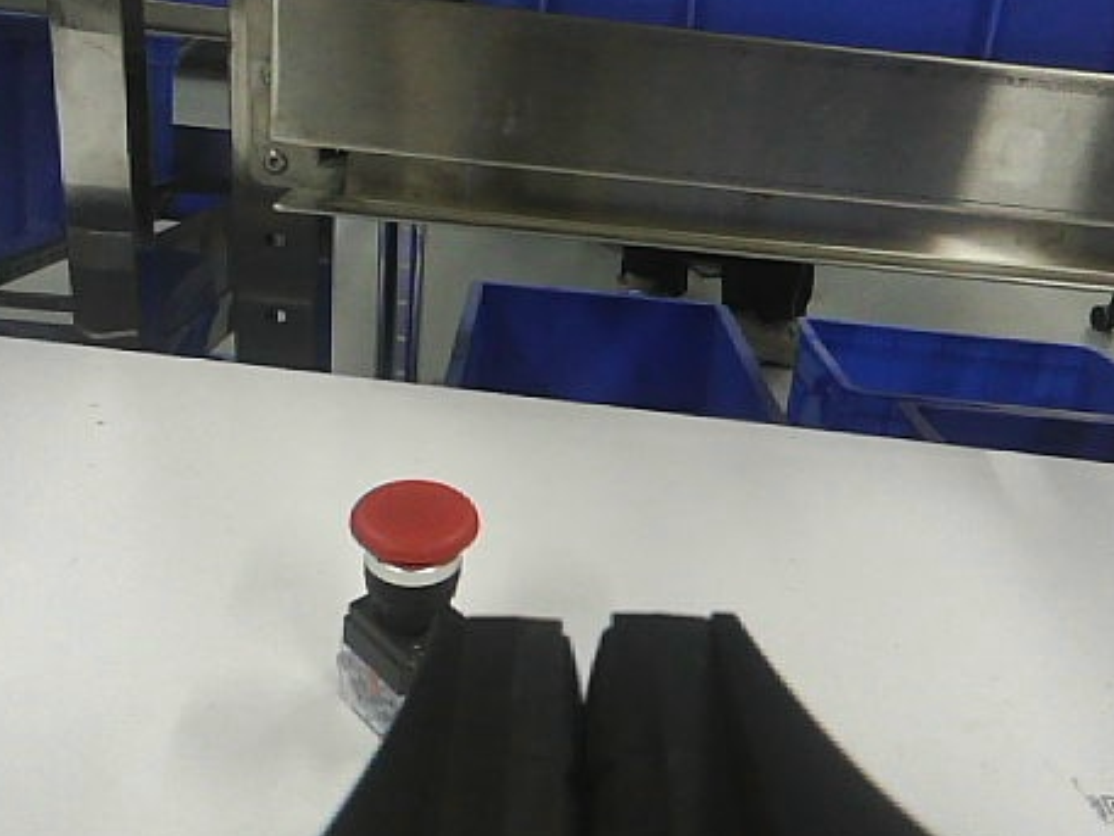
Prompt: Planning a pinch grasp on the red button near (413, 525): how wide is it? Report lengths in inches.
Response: Maybe 1.5 in.

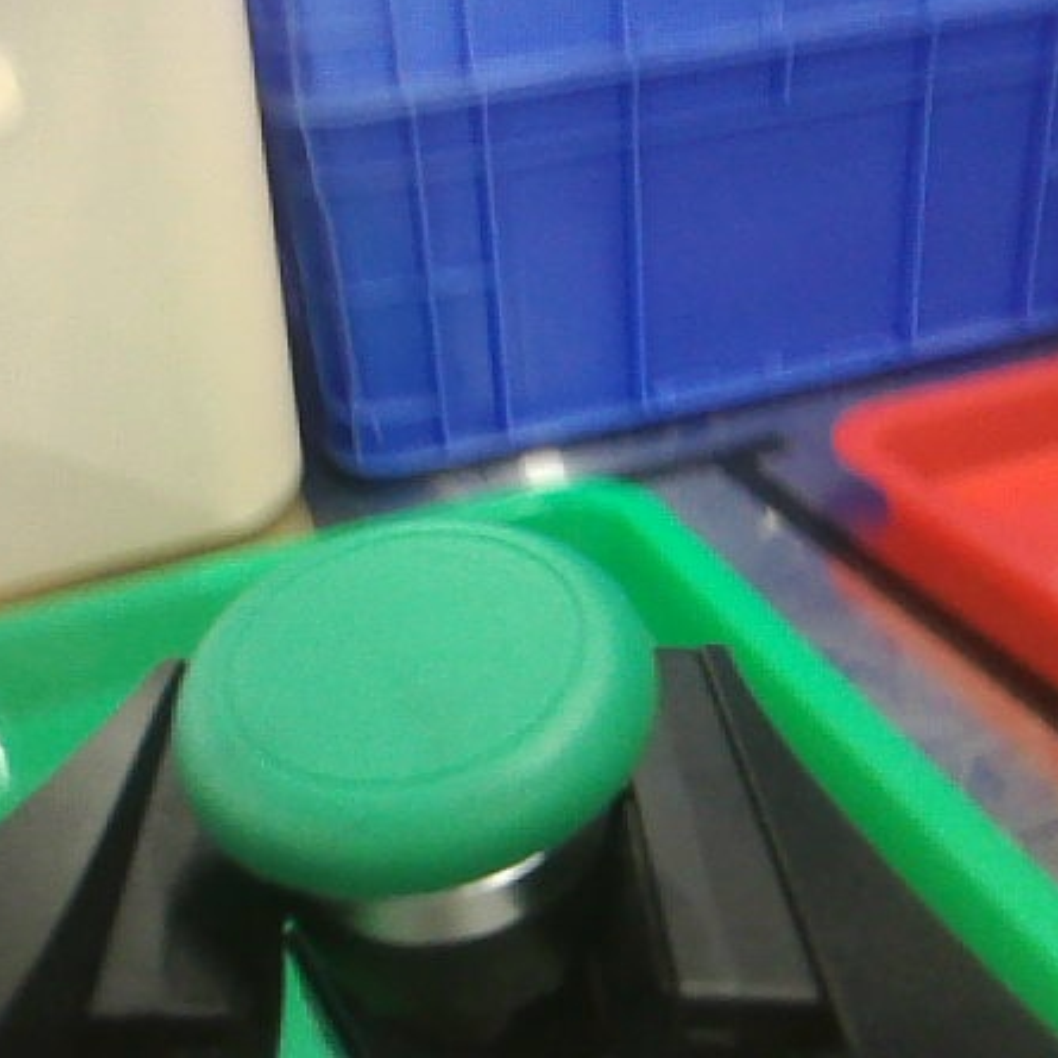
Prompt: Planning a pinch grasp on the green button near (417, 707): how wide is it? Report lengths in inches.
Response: Maybe 1.4 in.

